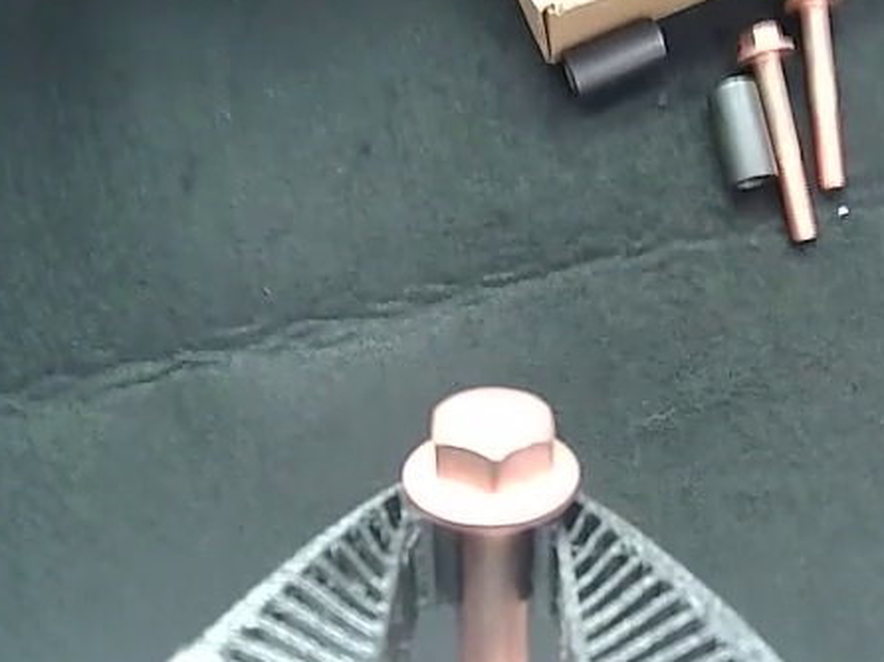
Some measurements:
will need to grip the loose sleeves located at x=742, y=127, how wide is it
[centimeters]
Somewhere near 1.8 centimeters.

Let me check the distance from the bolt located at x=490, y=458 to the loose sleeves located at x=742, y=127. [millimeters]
Best guess: 230 millimeters.

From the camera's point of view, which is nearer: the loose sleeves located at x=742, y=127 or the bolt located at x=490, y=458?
I'd say the bolt.

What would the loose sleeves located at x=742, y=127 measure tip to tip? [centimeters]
Estimated 3.9 centimeters.

